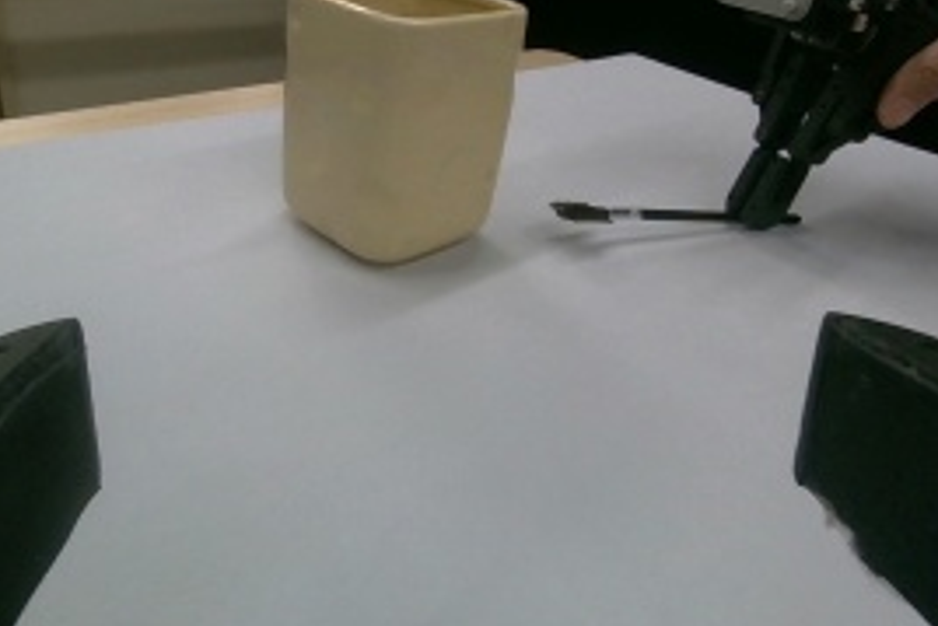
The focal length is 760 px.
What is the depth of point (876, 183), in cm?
49.1
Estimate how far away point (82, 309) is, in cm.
29.9
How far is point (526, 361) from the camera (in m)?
0.296
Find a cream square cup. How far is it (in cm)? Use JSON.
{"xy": [404, 43], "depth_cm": 28.4}
